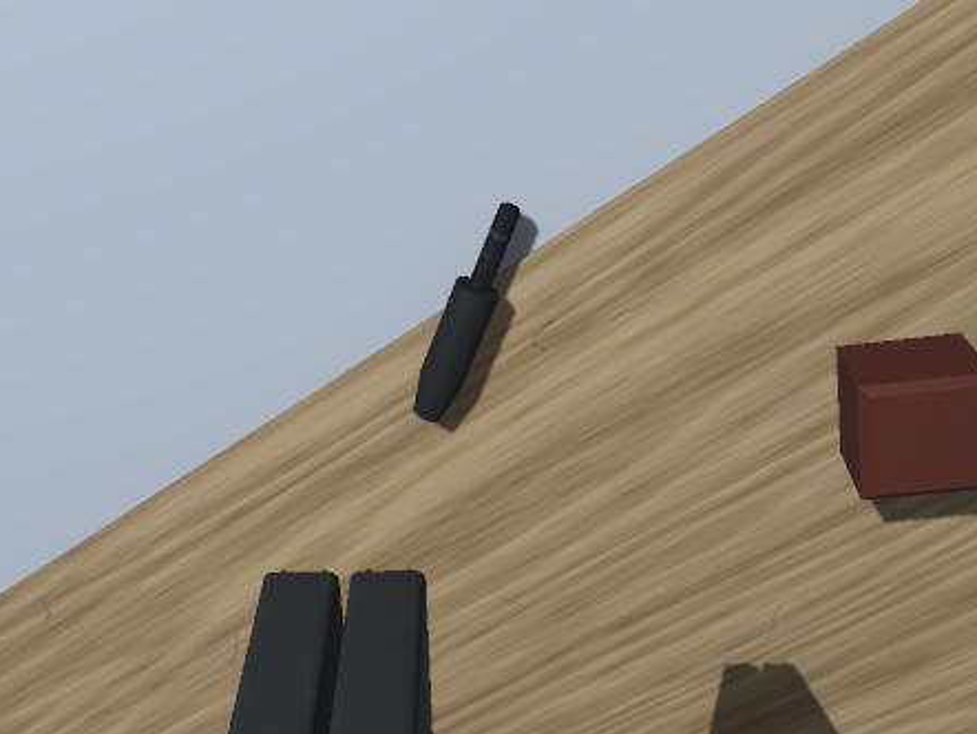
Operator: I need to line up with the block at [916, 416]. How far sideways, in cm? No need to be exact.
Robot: 7cm right.
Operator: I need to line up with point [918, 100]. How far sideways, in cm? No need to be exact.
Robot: 7cm right.
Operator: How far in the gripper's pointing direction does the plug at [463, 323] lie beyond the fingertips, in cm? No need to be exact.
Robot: About 9cm.
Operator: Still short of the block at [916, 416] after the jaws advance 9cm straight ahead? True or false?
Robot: False.
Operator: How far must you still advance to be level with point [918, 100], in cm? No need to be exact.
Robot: About 9cm.
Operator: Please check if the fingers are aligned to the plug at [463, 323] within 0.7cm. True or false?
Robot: False.
